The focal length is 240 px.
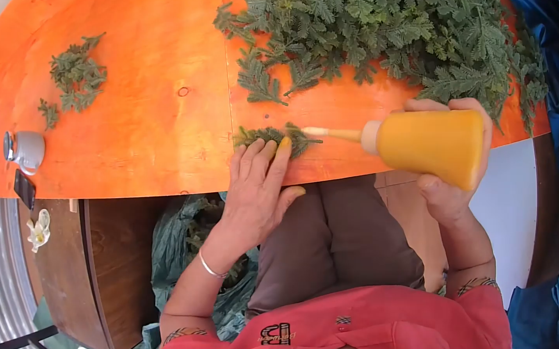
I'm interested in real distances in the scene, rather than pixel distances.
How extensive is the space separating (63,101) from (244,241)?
485 mm

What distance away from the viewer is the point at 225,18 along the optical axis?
1.088ft

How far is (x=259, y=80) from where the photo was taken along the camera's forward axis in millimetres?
330

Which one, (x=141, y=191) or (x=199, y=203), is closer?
(x=141, y=191)

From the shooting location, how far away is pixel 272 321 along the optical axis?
283mm

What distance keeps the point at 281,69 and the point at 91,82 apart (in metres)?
0.389

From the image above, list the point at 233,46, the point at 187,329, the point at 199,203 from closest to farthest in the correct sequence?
the point at 187,329
the point at 233,46
the point at 199,203

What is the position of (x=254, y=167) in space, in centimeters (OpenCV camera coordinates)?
(-3.1, -0.9, 29.7)

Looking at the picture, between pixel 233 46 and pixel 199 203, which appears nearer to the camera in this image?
pixel 233 46

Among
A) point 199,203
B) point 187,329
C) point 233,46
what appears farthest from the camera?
point 199,203

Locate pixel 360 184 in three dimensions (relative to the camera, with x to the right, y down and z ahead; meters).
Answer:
(0.127, 0.017, 0.364)

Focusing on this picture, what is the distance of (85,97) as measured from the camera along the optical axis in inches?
14.07

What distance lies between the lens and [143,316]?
522 millimetres

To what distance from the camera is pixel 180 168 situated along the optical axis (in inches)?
13.78

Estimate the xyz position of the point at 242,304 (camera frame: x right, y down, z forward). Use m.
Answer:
(-0.074, 0.307, 0.500)

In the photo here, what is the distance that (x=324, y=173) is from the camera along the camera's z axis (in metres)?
0.333

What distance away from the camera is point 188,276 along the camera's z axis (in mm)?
325

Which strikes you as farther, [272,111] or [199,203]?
[199,203]

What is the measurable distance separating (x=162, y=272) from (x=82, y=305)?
25.2cm

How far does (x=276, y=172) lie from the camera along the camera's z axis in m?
0.295

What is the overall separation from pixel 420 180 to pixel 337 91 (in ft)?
0.754

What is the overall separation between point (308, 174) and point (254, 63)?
0.177m

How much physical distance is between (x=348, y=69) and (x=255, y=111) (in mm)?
158
